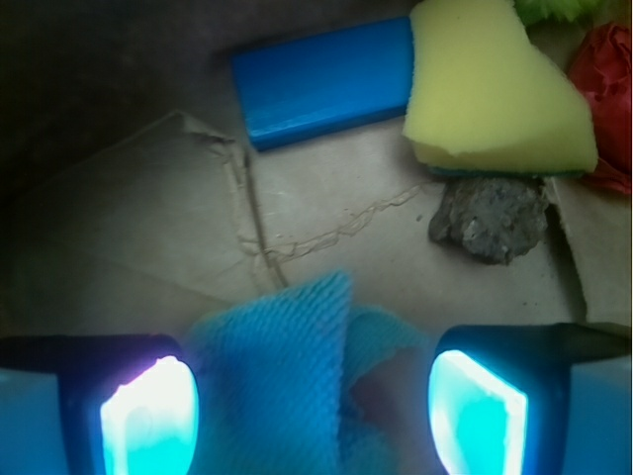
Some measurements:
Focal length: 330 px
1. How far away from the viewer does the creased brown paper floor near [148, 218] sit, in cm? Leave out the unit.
12.2
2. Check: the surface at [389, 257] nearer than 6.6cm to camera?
no
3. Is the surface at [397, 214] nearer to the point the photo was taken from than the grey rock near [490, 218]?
no
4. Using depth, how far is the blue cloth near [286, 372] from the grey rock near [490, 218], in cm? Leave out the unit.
7.4
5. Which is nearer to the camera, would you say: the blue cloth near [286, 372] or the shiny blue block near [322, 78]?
blue cloth
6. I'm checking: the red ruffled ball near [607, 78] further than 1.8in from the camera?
yes
